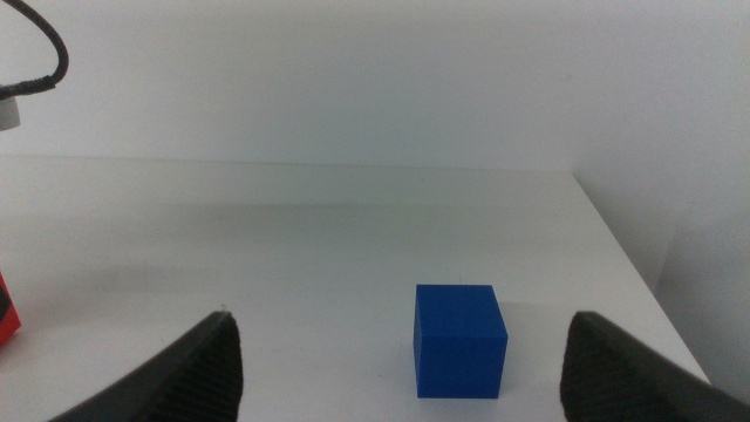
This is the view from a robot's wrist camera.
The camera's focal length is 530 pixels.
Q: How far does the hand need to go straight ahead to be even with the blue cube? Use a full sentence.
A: Projected onto the approach axis, the distance from the fingertips to the blue cube comes to 6.6 inches.
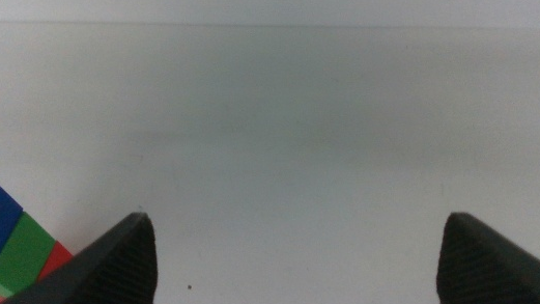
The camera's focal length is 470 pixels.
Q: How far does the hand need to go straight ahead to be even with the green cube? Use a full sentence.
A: Projected onto the approach axis, the distance from the fingertips to the green cube comes to 7.1 inches.
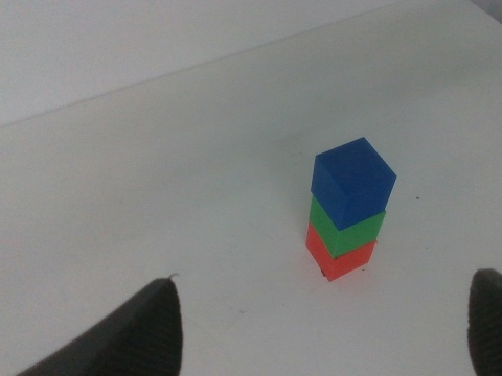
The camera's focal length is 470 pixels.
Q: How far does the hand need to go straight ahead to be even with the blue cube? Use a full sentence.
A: Projected onto the approach axis, the distance from the fingertips to the blue cube comes to 10.4 inches.
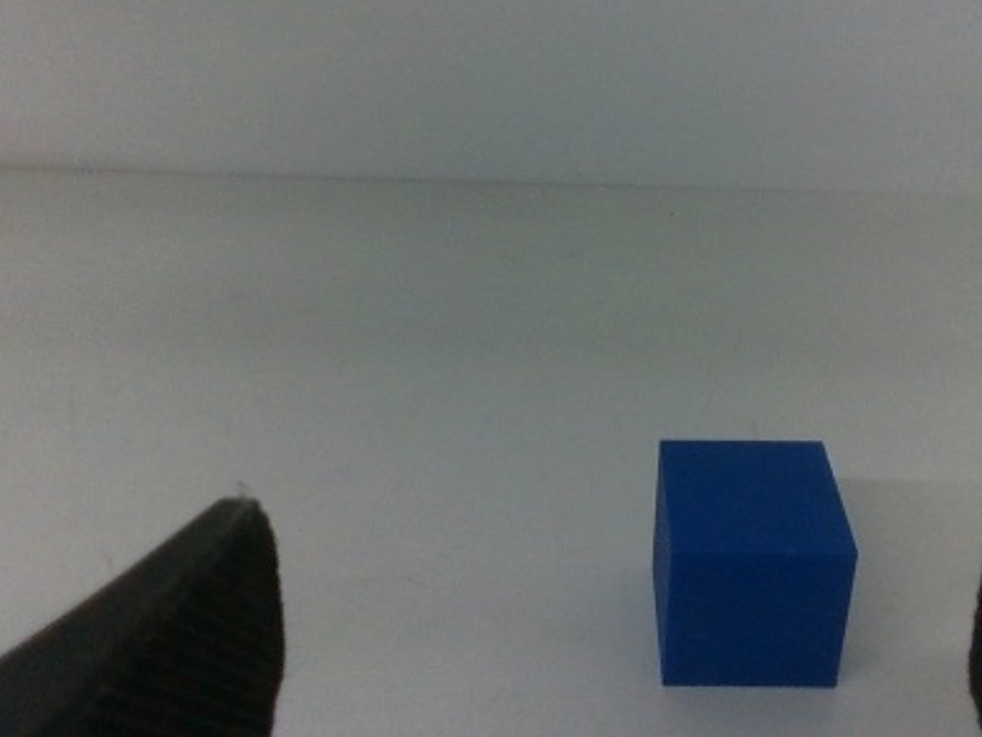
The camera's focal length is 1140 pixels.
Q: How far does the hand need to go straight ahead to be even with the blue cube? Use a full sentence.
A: Projected onto the approach axis, the distance from the fingertips to the blue cube comes to 6.7 inches.
